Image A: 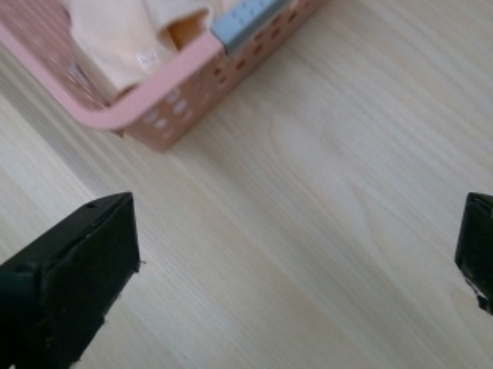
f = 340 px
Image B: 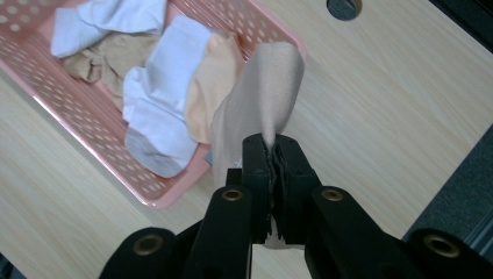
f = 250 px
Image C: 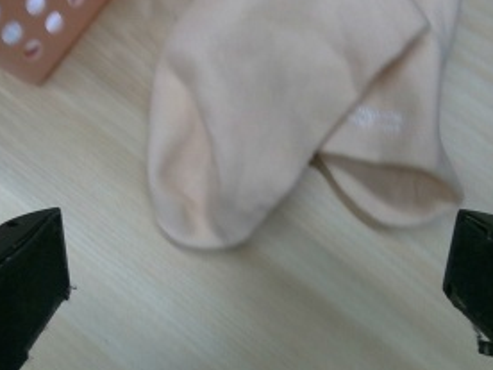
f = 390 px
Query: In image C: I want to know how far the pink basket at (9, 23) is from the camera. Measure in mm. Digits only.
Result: 142
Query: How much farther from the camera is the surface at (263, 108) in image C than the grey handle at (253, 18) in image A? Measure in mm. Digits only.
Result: 38
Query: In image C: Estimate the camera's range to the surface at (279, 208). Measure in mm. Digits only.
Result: 180
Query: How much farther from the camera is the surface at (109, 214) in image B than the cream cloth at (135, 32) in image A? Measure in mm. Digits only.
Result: 86
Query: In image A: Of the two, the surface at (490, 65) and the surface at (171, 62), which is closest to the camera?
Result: surface at (171, 62)
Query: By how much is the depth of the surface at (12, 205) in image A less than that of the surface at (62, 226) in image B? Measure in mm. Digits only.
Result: 69
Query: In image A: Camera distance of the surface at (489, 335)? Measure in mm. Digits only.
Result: 195
